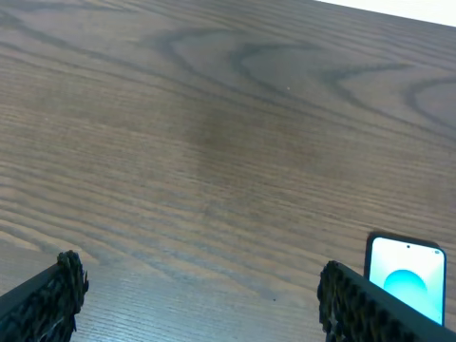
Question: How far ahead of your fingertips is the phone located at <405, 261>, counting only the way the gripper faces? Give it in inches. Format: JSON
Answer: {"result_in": 6.3}

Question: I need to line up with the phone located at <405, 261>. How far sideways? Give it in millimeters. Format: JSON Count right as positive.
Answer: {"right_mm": 200}

